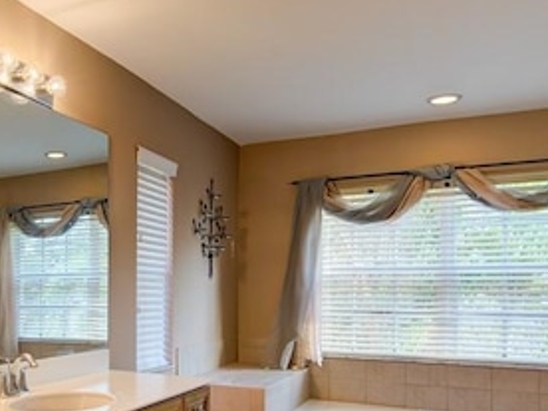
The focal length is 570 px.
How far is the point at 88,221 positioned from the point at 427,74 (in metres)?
2.00

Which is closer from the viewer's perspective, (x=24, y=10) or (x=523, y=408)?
(x=24, y=10)

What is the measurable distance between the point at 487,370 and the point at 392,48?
224 cm

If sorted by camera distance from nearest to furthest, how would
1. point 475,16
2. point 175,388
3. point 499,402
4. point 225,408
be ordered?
1. point 175,388
2. point 475,16
3. point 225,408
4. point 499,402

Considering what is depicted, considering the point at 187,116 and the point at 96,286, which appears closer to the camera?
the point at 96,286

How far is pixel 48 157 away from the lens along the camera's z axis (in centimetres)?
239

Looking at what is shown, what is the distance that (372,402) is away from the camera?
4.19 m

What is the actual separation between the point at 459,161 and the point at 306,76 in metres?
1.45

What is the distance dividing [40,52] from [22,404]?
1454 millimetres

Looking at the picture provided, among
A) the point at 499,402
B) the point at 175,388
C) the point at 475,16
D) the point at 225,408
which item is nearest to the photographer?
the point at 175,388

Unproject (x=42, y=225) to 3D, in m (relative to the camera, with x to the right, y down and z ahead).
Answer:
(-1.01, 0.08, 2.38)

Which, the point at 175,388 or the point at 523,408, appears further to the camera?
the point at 523,408

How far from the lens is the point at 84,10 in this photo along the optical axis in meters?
2.39

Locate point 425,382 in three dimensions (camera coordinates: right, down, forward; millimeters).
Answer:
(997, 1226, 4160)

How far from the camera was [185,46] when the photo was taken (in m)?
2.84

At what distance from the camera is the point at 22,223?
2.28 metres

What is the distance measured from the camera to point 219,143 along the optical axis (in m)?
4.32

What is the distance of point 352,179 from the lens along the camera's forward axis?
4455mm

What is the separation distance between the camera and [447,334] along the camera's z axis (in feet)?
13.8

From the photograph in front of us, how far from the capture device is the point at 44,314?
91.9 inches

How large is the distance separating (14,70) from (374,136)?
2.86m

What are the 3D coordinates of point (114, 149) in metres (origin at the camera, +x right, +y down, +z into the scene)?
(-0.80, -0.28, 2.81)

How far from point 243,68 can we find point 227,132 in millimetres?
1191
